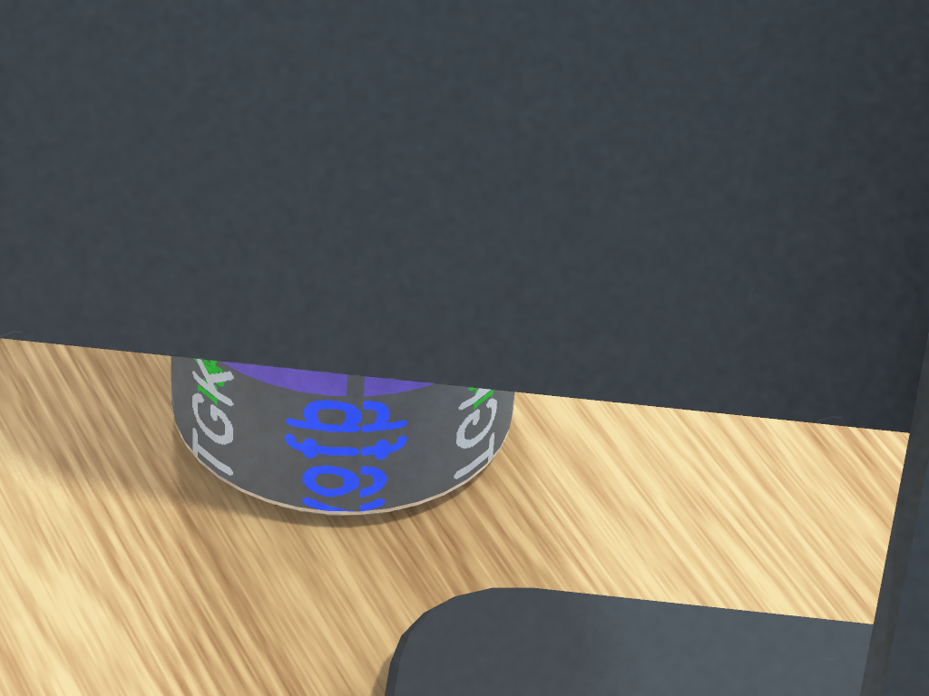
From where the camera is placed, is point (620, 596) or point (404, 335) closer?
point (404, 335)

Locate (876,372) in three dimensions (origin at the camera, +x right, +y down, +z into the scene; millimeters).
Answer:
(62, 4, 457)

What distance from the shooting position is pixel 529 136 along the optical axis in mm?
436

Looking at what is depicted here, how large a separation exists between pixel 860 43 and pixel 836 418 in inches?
2.67

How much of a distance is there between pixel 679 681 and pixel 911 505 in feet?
0.499

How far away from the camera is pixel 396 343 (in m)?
0.463

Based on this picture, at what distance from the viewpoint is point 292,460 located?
24.65 inches

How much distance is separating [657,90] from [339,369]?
0.072 m

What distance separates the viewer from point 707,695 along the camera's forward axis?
1.937 ft

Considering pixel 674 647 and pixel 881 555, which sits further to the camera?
pixel 881 555

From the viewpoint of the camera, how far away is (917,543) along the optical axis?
1.451 ft

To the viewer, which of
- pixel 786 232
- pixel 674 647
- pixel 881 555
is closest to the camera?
pixel 786 232

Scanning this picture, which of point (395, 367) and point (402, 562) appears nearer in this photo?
point (395, 367)

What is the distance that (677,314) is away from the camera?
0.454 metres

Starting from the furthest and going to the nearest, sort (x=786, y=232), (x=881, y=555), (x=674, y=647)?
(x=881, y=555), (x=674, y=647), (x=786, y=232)

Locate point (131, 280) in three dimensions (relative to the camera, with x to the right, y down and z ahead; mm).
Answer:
(-50, -10, 460)

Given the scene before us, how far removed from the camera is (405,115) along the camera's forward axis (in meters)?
0.436

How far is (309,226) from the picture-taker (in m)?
0.450

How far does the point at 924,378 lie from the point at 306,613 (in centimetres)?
20.2

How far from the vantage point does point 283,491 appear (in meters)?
0.632

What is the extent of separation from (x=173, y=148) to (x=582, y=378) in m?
0.072

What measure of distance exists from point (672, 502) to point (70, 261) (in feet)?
0.723

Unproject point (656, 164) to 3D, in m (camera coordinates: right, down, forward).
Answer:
(0.028, -0.026, 0.437)
